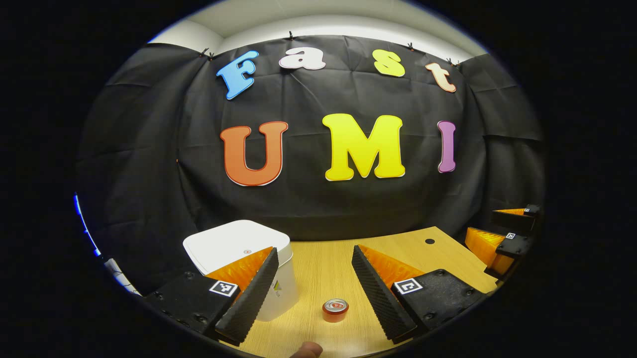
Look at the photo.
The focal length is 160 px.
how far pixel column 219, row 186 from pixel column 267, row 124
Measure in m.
0.372 meters or so.
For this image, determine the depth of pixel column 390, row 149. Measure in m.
0.609 meters from the camera.
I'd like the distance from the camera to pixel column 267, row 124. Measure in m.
0.599 meters from the camera.
